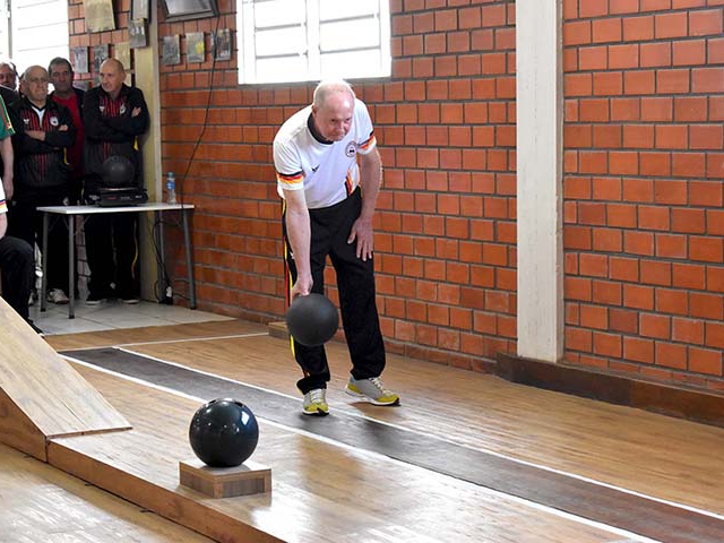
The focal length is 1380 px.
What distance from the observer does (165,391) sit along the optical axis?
6115mm

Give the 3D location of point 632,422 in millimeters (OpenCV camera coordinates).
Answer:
(1057, 589, 5392)

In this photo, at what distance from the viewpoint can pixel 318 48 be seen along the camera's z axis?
25.3 feet

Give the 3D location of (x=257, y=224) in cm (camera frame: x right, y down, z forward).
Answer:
(-64, -29, 840)

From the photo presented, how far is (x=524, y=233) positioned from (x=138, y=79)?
4107mm

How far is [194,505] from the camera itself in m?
4.08

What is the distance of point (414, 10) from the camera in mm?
6921

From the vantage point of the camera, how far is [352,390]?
5.96m

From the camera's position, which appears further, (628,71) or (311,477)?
(628,71)

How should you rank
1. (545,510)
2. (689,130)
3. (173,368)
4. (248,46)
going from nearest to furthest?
(545,510), (689,130), (173,368), (248,46)

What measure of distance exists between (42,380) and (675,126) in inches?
105

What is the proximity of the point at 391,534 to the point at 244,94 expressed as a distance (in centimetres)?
499

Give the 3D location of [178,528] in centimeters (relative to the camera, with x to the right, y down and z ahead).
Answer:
(-55, 77, 411)

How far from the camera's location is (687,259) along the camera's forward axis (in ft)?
18.1

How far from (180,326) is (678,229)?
144 inches

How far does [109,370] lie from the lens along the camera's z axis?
6.74 metres

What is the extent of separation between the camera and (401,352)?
7.15 metres

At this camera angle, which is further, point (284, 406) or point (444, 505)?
point (284, 406)

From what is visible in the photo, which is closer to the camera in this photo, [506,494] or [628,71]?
[506,494]

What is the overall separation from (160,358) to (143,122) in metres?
2.65

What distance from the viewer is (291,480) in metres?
4.43

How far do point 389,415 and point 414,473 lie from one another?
3.51 ft

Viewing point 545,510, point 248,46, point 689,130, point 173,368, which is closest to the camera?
point 545,510
